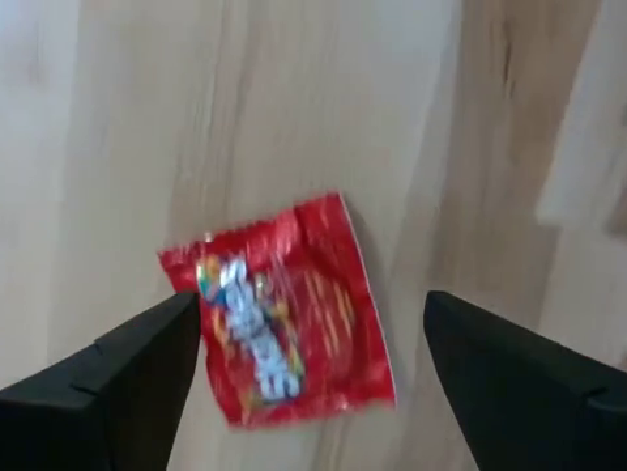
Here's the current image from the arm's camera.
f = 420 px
depth check: the spot at column 534, row 406 beyond the spot at column 561, row 126? Yes or no?

No

Estimate the distance from the camera to the glossy red packet near column 284, row 308. Answer in a sentence.

I'd say 0.157 m.

Distance of the spot at column 384, row 289 from the lens? Tell me briefly.

Approximately 0.162 m.

Measure the straight-line distance from the spot at column 561, row 126 to the glossy red packet near column 284, row 308. Answer in a sentence.

That's roughly 0.115 m.

In three-dimensional space, how far apart are the spot at column 92, row 128 and the spot at column 384, row 289? Answer in a sentence.

They're about 0.129 m apart.

how far apart the spot at column 246, row 67 and the spot at column 73, row 162
Answer in a sentence.

I get 0.078 m.

Camera-to-spot at column 92, row 128 range? Tell me briefly.

About 0.158 m.

